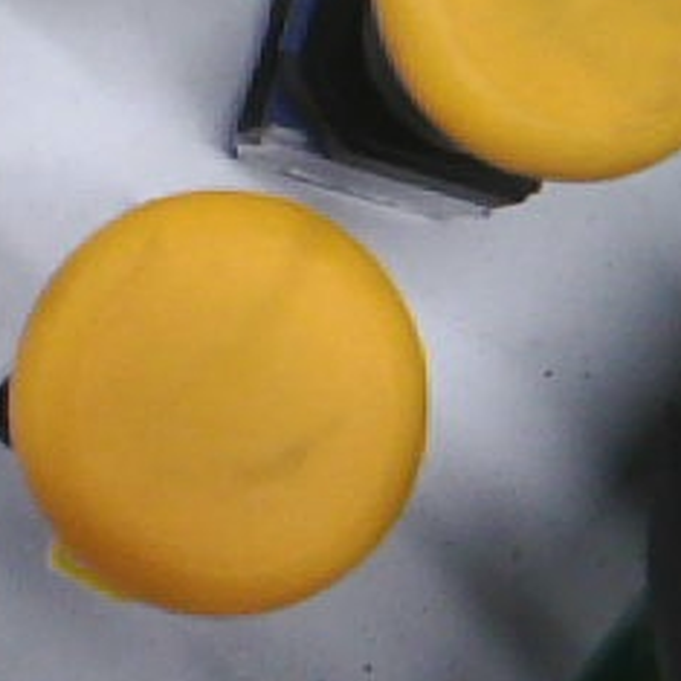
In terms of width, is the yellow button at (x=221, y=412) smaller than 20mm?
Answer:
No
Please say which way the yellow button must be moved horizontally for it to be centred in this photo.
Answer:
right
